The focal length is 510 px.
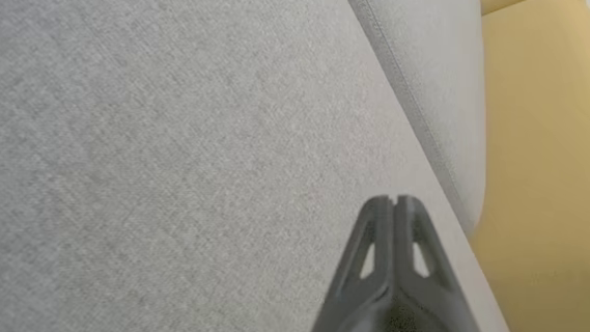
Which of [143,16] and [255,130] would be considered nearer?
[143,16]

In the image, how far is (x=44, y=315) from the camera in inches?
6.19

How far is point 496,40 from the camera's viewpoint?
1.407 metres

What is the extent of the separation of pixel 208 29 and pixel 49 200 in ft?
0.370

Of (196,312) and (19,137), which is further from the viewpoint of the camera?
(196,312)

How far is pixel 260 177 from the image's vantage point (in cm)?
24.6

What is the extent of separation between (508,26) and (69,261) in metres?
1.532

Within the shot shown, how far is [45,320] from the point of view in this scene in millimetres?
157

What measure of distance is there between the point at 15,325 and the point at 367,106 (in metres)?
0.281

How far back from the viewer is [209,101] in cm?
23.1

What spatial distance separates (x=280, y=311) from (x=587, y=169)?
821 millimetres

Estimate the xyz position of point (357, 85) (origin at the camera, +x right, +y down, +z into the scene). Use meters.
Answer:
(0.047, -0.060, 0.377)

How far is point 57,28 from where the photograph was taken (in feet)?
0.595

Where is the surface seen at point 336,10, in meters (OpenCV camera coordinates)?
(0.033, -0.121, 0.395)

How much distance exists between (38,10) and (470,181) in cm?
70.3

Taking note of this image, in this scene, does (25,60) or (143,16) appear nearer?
(25,60)

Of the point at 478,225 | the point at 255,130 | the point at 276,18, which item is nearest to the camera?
the point at 255,130

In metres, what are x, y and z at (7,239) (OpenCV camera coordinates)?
(-0.078, 0.020, 0.154)

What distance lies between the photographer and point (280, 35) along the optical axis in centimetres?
29.7

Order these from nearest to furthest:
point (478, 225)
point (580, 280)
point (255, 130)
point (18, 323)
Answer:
point (18, 323) → point (255, 130) → point (580, 280) → point (478, 225)

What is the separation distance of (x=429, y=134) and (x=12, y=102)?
59.4cm

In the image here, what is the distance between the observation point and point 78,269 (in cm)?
16.7

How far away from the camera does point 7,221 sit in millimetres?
155
